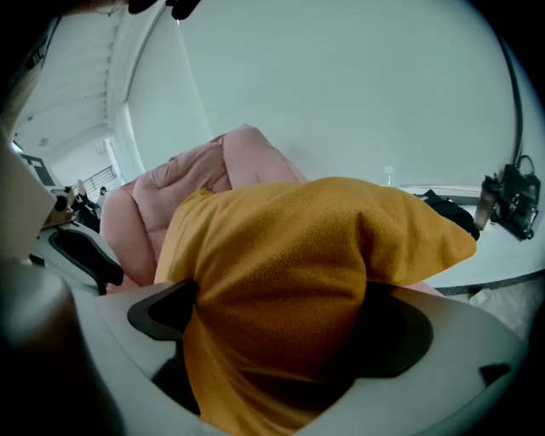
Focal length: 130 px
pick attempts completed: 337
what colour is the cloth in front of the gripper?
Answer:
It's a mustard yellow.
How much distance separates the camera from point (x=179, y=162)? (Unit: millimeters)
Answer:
I'd say 344 millimetres.
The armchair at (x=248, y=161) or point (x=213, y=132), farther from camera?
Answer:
It would be point (x=213, y=132).
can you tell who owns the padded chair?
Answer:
No, the photo can't tell me who owns the chair.
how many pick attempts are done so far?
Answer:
337 pick attempts have been completed.
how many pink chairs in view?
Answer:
just one
